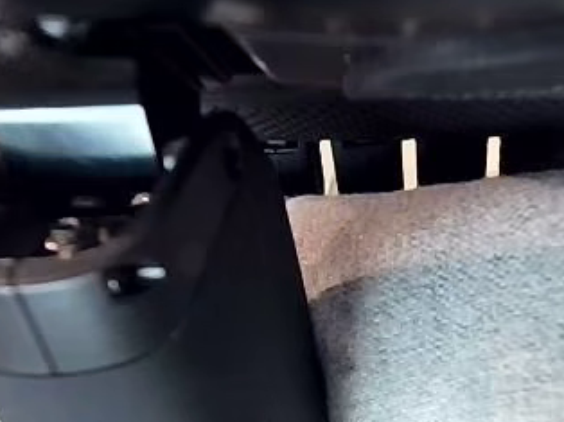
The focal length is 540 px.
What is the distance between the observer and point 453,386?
69 millimetres

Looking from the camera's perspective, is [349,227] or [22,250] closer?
[22,250]

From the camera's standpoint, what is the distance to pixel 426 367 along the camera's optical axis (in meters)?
0.071

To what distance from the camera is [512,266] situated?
0.070 m

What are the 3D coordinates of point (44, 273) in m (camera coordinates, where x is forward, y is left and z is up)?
(0.049, 0.019, -0.005)

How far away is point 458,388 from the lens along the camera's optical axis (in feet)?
0.225

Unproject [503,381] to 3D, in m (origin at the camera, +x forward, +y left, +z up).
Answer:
(0.067, -0.030, -0.023)

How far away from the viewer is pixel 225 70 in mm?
63

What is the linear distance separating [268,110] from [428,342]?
1.59 inches

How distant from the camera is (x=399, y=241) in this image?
0.261 ft

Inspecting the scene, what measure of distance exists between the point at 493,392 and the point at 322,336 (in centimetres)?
2.6

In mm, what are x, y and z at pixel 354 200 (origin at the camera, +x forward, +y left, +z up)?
(93, -13, 2)

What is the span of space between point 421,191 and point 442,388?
0.032 m

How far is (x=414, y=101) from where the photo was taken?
0.075 meters

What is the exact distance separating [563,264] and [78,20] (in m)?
0.061

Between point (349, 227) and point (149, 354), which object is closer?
point (149, 354)

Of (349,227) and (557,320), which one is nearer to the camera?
(557,320)

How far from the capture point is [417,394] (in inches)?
2.79

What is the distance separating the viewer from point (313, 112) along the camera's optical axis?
0.270 ft

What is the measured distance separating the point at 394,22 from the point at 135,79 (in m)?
0.024
